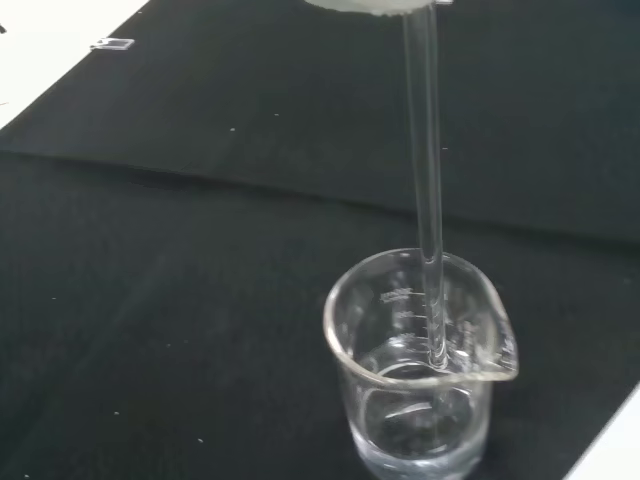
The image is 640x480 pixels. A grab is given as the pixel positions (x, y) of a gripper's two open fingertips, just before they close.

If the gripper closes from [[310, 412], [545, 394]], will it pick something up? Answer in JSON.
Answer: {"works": true}

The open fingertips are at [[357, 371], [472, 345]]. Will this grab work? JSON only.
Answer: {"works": false, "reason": "too_narrow"}

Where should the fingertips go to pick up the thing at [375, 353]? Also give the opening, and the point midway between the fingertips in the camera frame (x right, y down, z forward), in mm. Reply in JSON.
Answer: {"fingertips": [[307, 358], [530, 353]], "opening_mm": 90, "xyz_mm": [38, 47, 252]}

